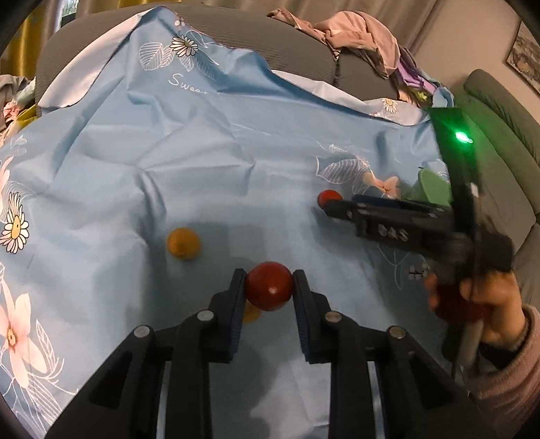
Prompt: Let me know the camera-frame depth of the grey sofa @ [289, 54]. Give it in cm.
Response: 38.7cm.

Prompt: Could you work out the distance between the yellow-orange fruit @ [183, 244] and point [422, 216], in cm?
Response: 17.3cm.

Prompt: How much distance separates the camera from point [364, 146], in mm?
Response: 399mm.

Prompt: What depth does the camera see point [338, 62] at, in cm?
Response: 45.2cm.

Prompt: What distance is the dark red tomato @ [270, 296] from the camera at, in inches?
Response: 4.0in.

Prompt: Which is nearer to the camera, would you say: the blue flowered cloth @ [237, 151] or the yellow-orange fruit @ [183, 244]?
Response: The yellow-orange fruit.

